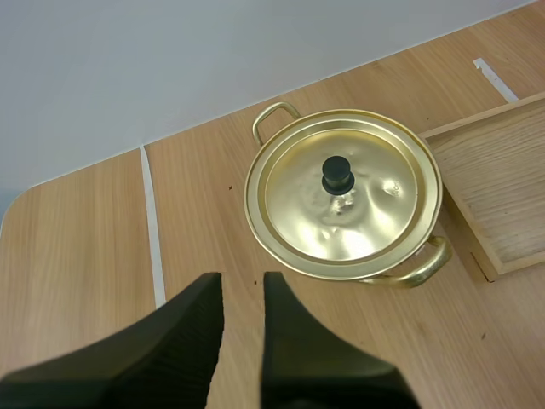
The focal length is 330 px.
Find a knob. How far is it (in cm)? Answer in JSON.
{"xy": [338, 175], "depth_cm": 26.6}
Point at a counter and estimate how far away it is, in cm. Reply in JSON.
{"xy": [86, 256], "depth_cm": 39.9}
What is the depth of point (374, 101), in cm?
41.5
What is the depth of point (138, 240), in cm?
39.5
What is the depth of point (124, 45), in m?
0.336
